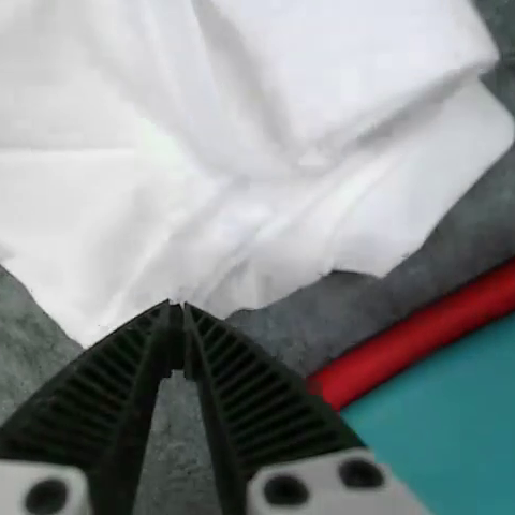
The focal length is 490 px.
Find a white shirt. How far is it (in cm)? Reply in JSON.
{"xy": [199, 140], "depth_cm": 13.5}
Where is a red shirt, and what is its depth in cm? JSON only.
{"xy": [435, 322], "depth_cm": 16.0}
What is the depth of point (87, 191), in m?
0.15
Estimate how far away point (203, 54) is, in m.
0.12
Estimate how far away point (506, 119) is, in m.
0.13
